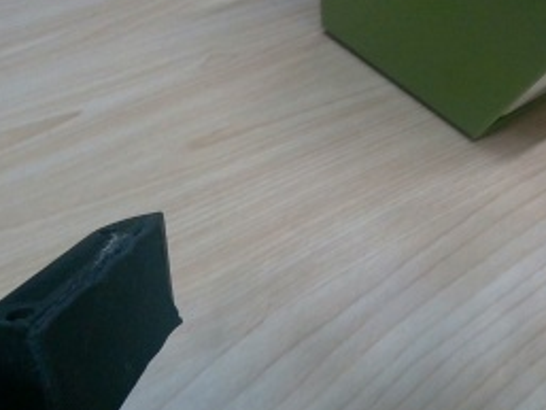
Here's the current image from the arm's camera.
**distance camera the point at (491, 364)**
13.1cm

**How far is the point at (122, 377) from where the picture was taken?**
8.0cm

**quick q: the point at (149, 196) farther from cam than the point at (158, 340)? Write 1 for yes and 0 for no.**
1

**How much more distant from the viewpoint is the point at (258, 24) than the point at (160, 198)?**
8.5cm

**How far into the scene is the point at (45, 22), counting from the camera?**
30.2cm

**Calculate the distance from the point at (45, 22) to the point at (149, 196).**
17.3cm

